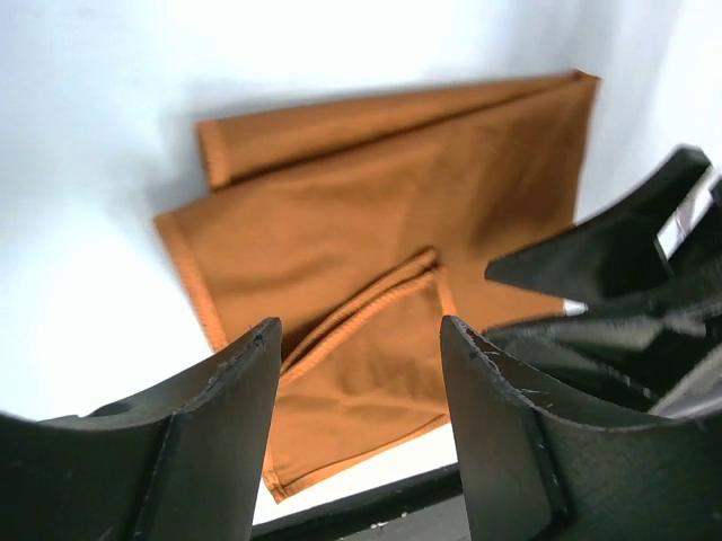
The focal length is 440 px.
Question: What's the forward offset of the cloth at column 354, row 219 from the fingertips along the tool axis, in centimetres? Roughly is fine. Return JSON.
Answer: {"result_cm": 8}

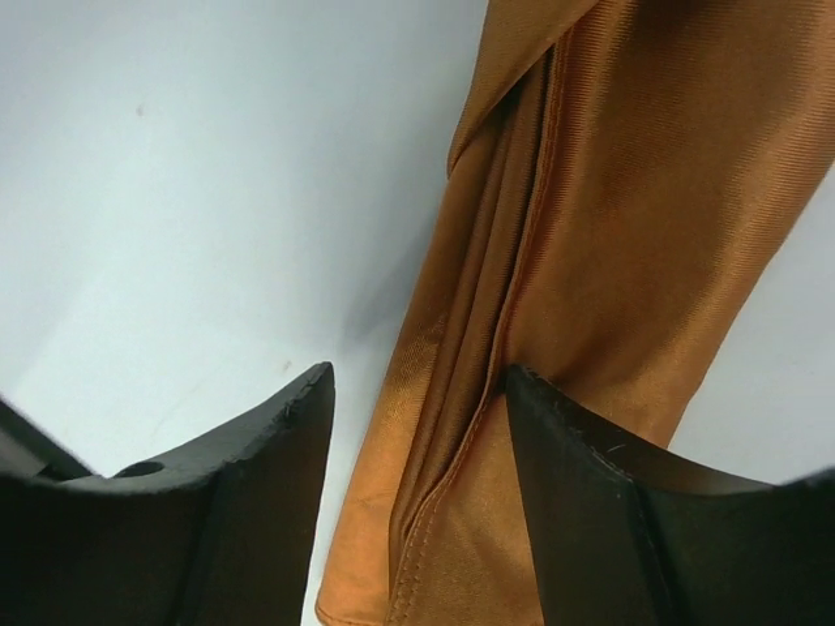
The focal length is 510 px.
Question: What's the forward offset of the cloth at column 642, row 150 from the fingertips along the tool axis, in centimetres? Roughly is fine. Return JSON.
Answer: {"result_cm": 3}

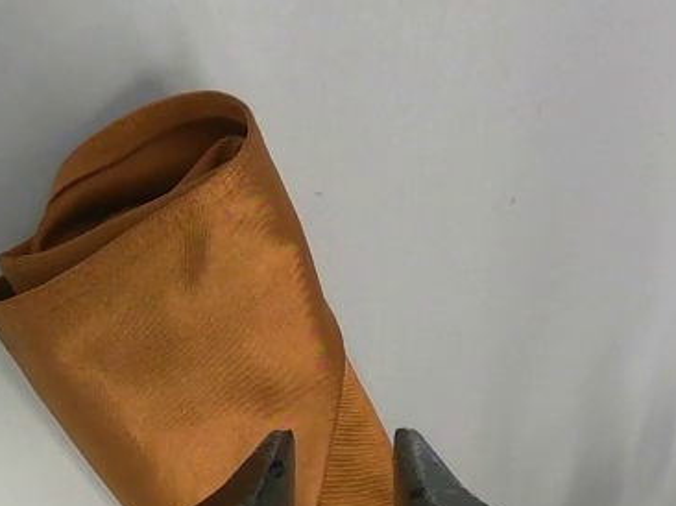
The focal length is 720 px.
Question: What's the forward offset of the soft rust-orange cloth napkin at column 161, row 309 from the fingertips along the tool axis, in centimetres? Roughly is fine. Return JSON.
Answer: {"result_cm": 4}

